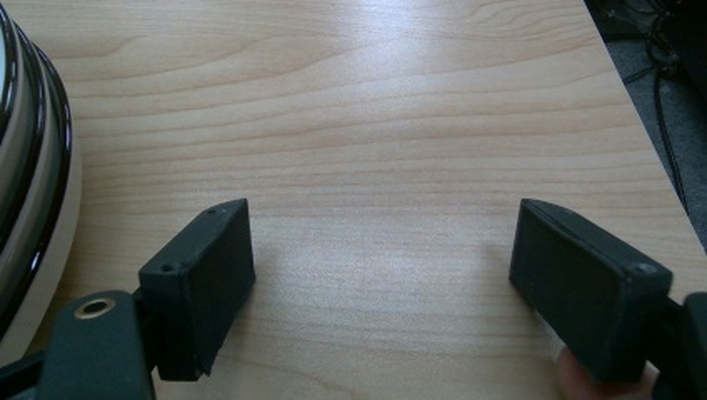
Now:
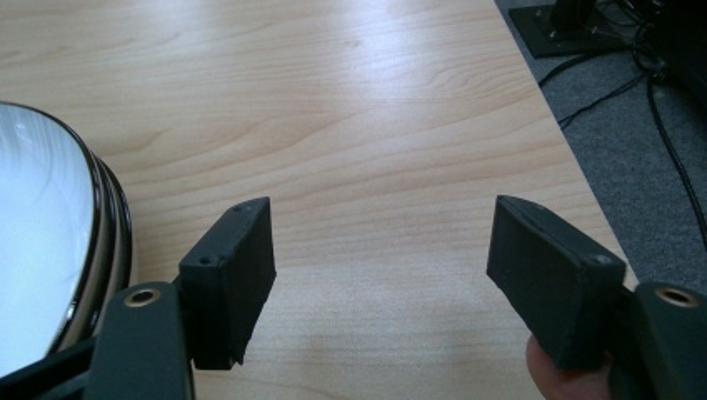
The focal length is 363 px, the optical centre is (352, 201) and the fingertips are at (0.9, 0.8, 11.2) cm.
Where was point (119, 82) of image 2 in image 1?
out of view
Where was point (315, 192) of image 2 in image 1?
[322, 129]
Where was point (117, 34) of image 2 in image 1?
out of view
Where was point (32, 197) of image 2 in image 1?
out of view
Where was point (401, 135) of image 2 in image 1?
[431, 73]
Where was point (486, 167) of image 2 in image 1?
[534, 121]
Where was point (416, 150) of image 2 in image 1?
[449, 93]
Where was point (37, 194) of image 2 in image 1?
out of view
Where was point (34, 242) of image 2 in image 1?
out of view
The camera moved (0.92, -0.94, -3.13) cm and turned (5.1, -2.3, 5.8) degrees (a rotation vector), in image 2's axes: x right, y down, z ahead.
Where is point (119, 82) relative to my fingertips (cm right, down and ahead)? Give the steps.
In image 1: out of view, so can't triangulate
Depth ≈ 22.4 cm
Right of the camera = (x − centre x) × depth / focal length = (119 − 352) × 22.4 / 363 = -14.4 cm
Down from the camera = (y − centre y) × depth / focal length = (82 − 201) × 22.4 / 363 = -7.3 cm
From the fingertips = (right, down, depth) − fingertips = (-14.4, -7.3, 22.4) − (0.9, 0.8, 11.2) = (-15.3, -8.1, 11.2) cm
Between the fingers? no
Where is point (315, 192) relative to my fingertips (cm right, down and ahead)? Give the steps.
In image 1: (322, 129)
Lens distortion: small
Corrected for the turn = (322, 129) rotated by (-5.1, 2.3, -5.8) degrees = (332, 165)
Disparity in y = 165 − 192 = -27 px
Pixels from centre = 165 − 201 = -36 px
Depth = (focal length × move down − pixels from centre × move ahead) / disparity = (363 × (-0.94) − (-36) × (-3.13)) / (-27) = (-341.22 − 112.68) / (-27) = -453.9 / (-27) = 16.8 cm
Right of the camera = (x − centre x) × depth / focal length = (315 − 352) × 16.8 / 363 = -1.7 cm
Down from the camera = (y − centre y) × depth / focal length = (192 − 201) × 16.8 / 363 = -0.4 cm
From the fingertips = (right, down, depth) − fingertips = (-1.7, -0.4, 16.8) − (0.9, 0.8, 11.2) = (-2.6, -1.2, 5.6) cm
Between the fingers? no
